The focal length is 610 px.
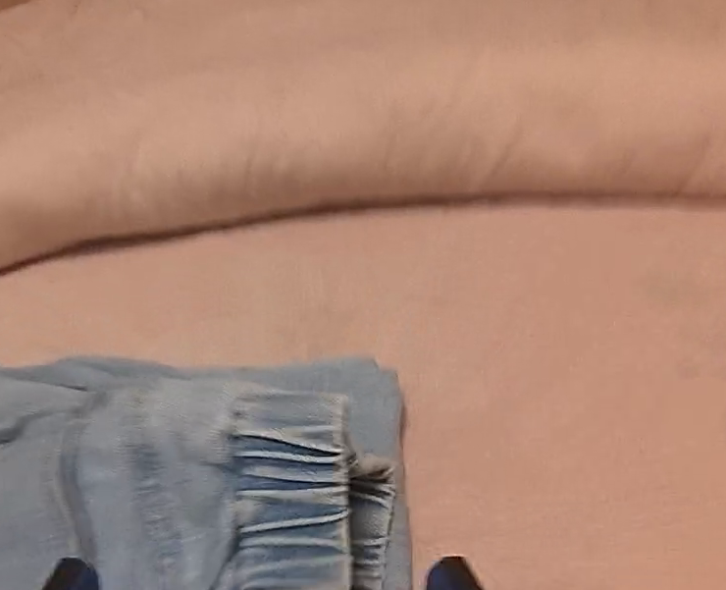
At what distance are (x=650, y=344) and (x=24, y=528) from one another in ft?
0.84

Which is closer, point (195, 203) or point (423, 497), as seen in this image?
point (423, 497)

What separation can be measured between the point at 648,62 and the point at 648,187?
0.07 m

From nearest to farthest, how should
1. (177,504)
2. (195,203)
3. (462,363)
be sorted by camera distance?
(177,504), (462,363), (195,203)

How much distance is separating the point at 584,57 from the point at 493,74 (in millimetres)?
57

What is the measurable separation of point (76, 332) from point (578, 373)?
9.23 inches

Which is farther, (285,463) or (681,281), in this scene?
(681,281)

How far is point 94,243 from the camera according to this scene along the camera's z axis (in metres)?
0.34

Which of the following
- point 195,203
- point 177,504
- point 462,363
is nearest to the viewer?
point 177,504

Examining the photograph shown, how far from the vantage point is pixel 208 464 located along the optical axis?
0.18 m

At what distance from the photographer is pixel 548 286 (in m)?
0.27

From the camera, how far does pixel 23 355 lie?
0.890 ft

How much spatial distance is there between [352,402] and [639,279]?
0.496ft

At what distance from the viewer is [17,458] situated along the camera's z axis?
194mm

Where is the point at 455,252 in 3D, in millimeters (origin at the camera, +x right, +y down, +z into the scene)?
(45, -21, 291)

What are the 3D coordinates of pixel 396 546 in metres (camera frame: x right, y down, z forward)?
(0.012, 0.077, 0.177)

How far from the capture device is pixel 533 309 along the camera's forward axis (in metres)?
0.26

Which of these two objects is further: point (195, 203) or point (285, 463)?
point (195, 203)

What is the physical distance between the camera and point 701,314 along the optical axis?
0.25m

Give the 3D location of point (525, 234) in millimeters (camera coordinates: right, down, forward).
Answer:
(81, -32, 297)

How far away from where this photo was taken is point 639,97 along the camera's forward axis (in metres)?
0.30

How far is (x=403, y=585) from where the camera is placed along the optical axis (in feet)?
0.55

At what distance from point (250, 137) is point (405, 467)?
19.1cm
